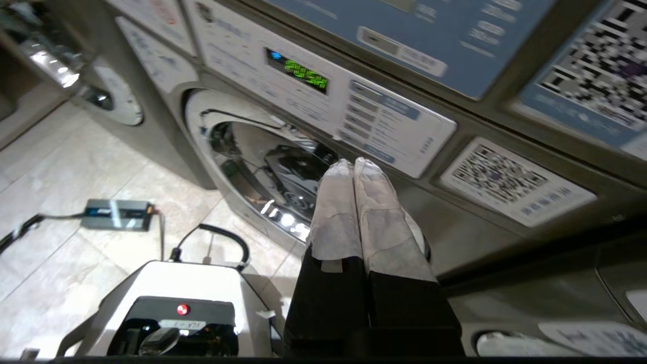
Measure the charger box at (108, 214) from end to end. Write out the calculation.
Actual size: about 22.6 cm
Edge pixels: (84, 213), (151, 216)
Size in pixels = sqrt((151 - 84)^2 + (216 - 213)^2) = 67 px
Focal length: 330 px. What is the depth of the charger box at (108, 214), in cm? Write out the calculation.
Distance from the camera = focal length * actual size / size in pixels = 330 * 22.6 / 67 = 111.3 cm
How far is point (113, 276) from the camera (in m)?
1.10
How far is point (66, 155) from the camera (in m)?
1.26
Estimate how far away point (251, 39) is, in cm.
30.3
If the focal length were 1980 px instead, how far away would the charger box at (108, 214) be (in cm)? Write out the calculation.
Distance from the camera = focal length * actual size / size in pixels = 1980 * 22.6 / 67 = 667.9 cm
